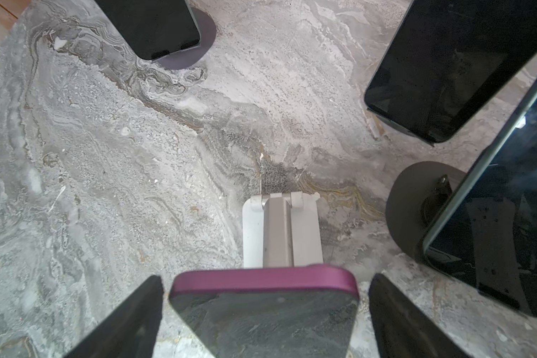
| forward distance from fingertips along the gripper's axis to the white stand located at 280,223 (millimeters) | 77 |
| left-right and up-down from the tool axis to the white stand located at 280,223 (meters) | right 0.013 and down 0.040 |
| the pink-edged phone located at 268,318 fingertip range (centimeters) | 1.2 |
